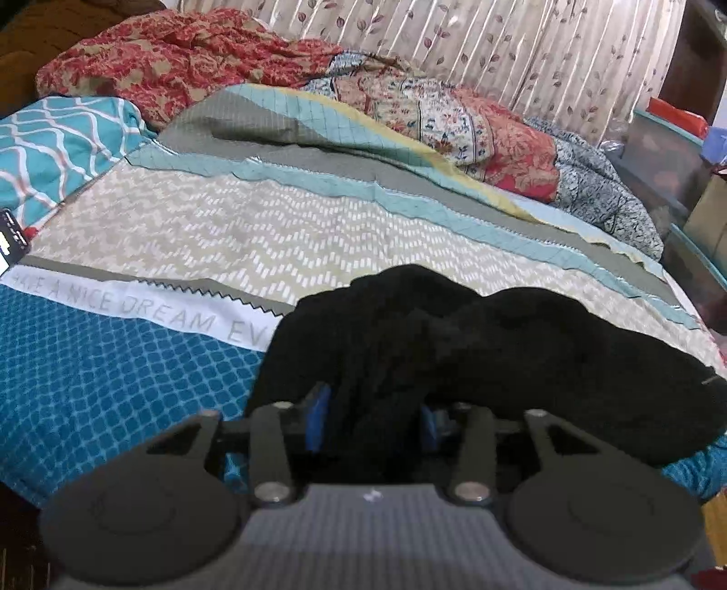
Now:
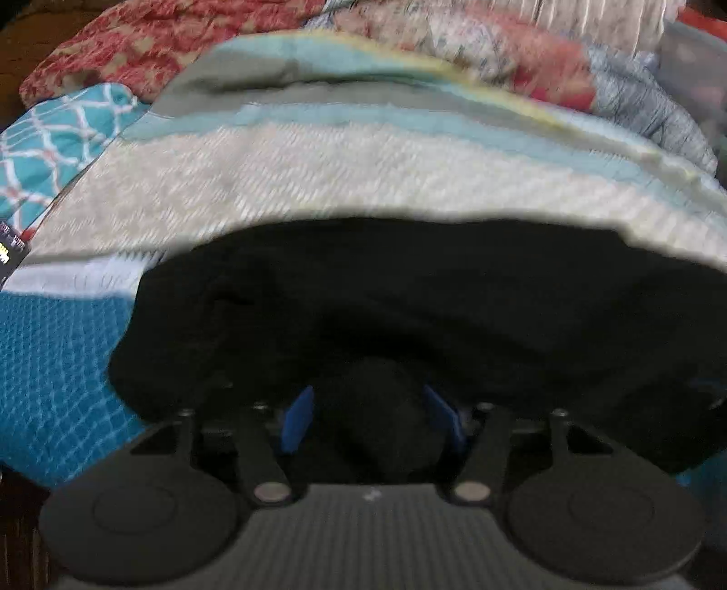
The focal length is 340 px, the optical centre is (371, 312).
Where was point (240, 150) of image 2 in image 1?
[248, 205]
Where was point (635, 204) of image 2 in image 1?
[580, 290]
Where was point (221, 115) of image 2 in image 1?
[226, 163]
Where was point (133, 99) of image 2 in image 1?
[141, 122]
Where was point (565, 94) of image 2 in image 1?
[530, 184]
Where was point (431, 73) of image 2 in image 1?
[416, 157]
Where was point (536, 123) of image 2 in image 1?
[499, 213]
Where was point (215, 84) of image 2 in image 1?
[219, 128]
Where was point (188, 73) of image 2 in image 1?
[196, 110]
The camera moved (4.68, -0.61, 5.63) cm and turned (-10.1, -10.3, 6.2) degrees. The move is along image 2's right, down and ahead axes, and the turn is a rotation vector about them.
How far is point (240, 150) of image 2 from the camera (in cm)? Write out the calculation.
Same point in image 1: (248, 205)
Lens distortion: too large to triangulate
Estimated depth ≈ 34.0 cm
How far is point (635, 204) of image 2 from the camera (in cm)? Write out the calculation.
Same point in image 1: (580, 290)
Lens distortion: too large to triangulate
Estimated depth ≈ 33.5 cm
